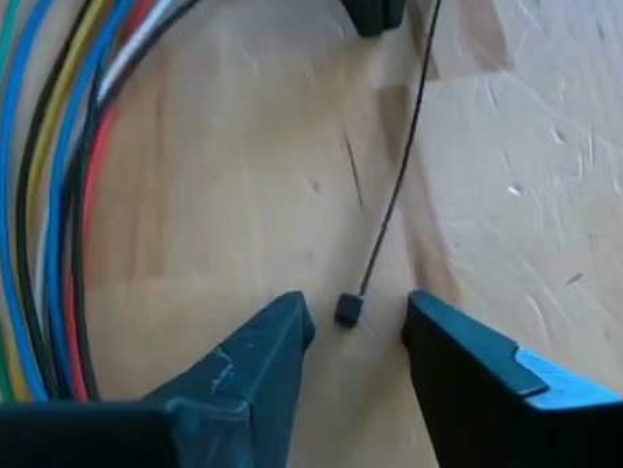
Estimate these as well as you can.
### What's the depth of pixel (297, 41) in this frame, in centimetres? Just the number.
13

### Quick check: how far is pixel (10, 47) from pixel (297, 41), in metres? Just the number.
0.09

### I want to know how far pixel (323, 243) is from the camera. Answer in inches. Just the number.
4

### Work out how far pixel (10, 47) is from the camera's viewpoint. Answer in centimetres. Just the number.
13

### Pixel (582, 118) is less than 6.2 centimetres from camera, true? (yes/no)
No.

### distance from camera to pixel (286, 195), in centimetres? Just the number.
11

